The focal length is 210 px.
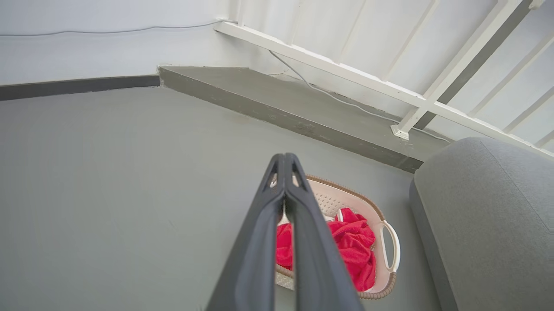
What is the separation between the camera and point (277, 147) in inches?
28.93

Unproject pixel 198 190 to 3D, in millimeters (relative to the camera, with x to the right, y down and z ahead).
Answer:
(-198, 108, 538)

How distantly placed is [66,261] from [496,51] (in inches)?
58.02

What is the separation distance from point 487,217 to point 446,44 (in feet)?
2.264

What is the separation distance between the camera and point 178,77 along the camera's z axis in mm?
766

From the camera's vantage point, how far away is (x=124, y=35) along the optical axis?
24.40 inches

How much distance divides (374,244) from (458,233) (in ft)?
0.638

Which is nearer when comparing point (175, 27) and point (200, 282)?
point (200, 282)

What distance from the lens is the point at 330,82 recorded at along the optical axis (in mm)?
1027

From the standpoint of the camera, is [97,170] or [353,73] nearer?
[97,170]

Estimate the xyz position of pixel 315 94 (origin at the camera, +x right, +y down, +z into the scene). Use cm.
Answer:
(17.7, -24.5, 95.7)

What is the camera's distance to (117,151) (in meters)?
0.551

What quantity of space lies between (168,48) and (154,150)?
0.379 m

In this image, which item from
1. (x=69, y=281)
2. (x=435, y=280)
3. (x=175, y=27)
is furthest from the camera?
(x=175, y=27)

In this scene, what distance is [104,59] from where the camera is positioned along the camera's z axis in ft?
2.089

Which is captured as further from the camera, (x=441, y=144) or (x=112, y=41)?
(x=441, y=144)

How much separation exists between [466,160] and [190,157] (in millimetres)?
732

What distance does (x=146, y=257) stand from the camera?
405mm

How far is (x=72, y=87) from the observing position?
0.635 meters

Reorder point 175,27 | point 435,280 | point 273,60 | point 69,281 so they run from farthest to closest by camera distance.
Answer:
point 273,60
point 175,27
point 435,280
point 69,281

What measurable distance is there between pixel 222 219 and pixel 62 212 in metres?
0.327

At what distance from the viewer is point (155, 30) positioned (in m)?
0.656

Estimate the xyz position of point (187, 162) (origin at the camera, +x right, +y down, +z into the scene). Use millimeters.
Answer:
(-248, 41, 587)
